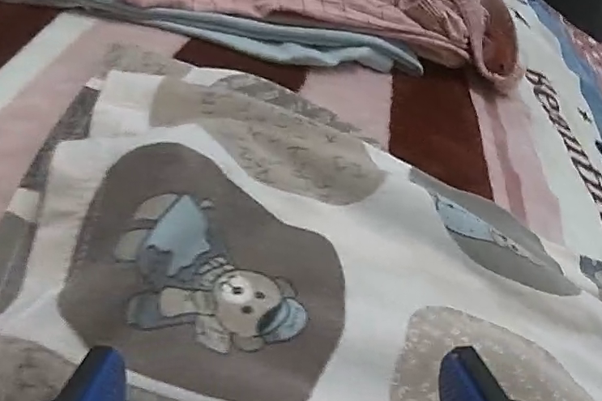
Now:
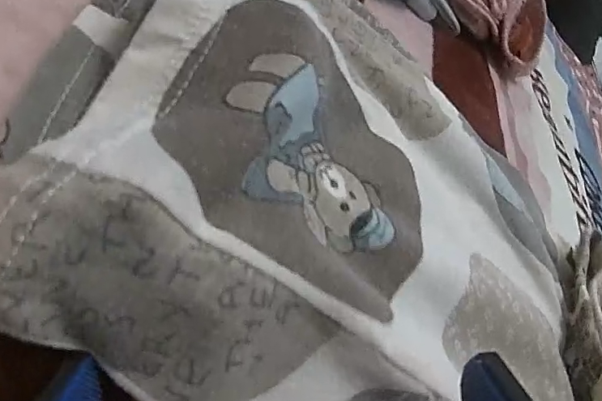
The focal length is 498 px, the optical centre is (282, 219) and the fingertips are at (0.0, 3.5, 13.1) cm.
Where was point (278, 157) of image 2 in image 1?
[171, 285]
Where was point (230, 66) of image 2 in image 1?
[118, 219]
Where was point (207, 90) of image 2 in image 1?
[102, 247]
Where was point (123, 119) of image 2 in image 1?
[40, 288]
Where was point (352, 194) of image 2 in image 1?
[259, 294]
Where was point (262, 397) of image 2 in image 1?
out of view
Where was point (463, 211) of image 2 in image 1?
[413, 265]
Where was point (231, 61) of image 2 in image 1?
[119, 216]
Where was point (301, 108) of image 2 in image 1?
[182, 239]
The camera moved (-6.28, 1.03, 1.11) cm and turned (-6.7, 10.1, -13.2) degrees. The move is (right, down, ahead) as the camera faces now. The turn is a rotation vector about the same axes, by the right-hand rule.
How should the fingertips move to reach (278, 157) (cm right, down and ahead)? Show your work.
In image 1: (171, 285)
Lens distortion: small
Corrected for the turn = (171, 285) rotated by (6.7, -10.1, 13.2) degrees = (69, 190)
Shift in x = 69 - 278 = -209 px
Pixels from centre = 69 - 282 = -213 px
Depth = (focal length * move right - pixels from centre * move ahead) / shift = (498 * (-6.28) - (-213) * 1.11) / (-209) = (-3127.44 - (-236.43)) / (-209) = -2891.01 / (-209) = 13.8 cm
Right of the camera = (x - centre x) * depth / focal length = (278 - 282) * 13.8 / 498 = -0.1 cm
Down from the camera = (y - centre y) * depth / focal length = (157 - 219) * 13.8 / 498 = -1.7 cm
Offset = (right, down, depth) - fingertips = (-0.1, -1.7, 13.8) - (0.0, 3.5, 13.1) = (-0.1, -5.2, 0.7) cm
Between the fingers? no
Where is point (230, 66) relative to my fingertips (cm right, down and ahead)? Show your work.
In image 1: (118, 219)
Lens distortion: small
Corrected for the turn = (118, 219) rotated by (6.7, -10.1, 13.2) degrees = (23, 107)
Shift in x = 23 - 230 = -207 px
Pixels from centre = 23 - 282 = -259 px
Depth = (focal length * move right - pixels from centre * move ahead) / shift = (498 * (-6.28) - (-259) * 1.11) / (-207) = (-3127.44 - (-287.49)) / (-207) = -2839.95 / (-207) = 13.7 cm
Right of the camera: about -1.5 cm
Down from the camera: about -4.4 cm
Offset = (right, down, depth) - fingertips = (-1.5, -4.4, 13.7) - (0.0, 3.5, 13.1) = (-1.5, -7.9, 0.6) cm
Between the fingers? no
